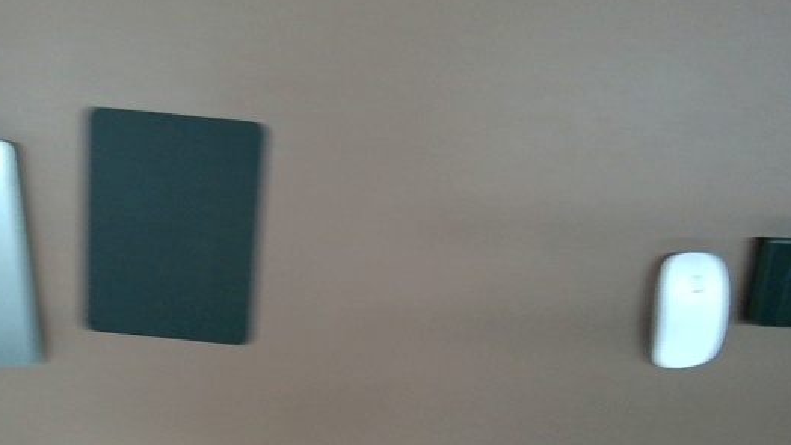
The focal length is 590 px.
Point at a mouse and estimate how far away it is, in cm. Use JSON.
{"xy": [690, 306], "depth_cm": 53.7}
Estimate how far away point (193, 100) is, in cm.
51.6
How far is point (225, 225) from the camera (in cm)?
53.9
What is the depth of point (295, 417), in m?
0.584
